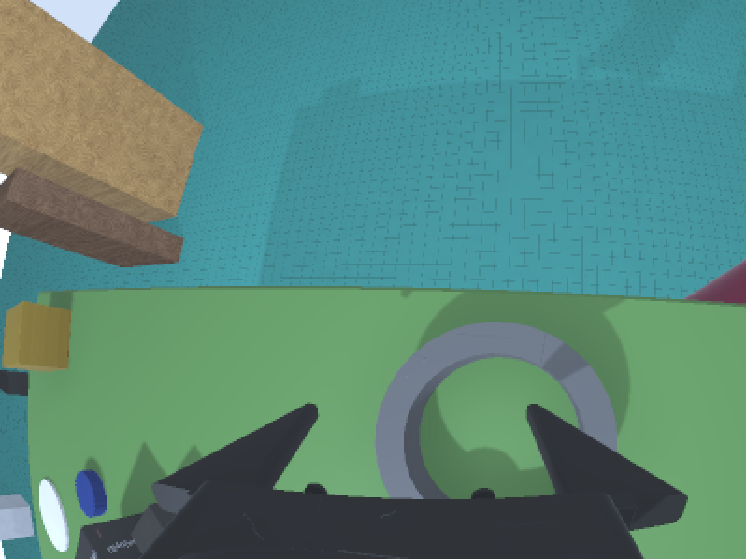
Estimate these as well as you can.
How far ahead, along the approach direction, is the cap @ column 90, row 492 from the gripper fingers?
2.2 inches
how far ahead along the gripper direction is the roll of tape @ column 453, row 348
1.1 inches
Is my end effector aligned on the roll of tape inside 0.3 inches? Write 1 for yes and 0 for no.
0
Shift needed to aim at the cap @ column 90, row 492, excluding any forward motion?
left by 11.7 inches, down by 5.2 inches
